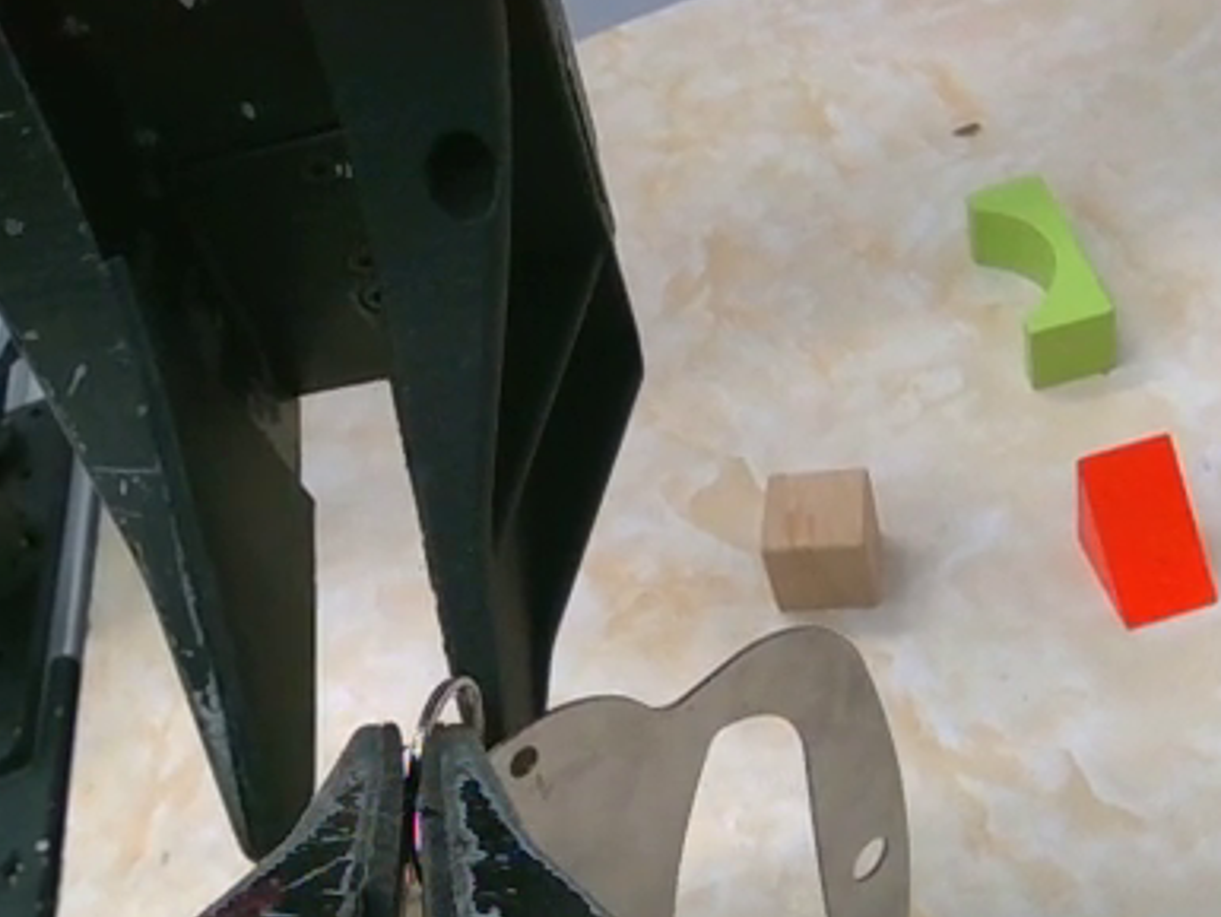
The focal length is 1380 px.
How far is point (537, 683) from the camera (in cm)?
17.9
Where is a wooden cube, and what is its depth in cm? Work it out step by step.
Position in the image: (826, 550)
Opposite edges: (761, 544), (879, 537)
Apparent size = √((879 - 761)² + (544 - 537)²) = 118 px
Physical size ≈ 3.3 cm
Distance = focal length × physical size / apparent size = 1380 × 3.3 / 118 = 38.6 cm
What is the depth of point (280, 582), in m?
0.187
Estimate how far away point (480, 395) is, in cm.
15.2
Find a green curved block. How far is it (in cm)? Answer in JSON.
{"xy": [1022, 233], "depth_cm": 45.6}
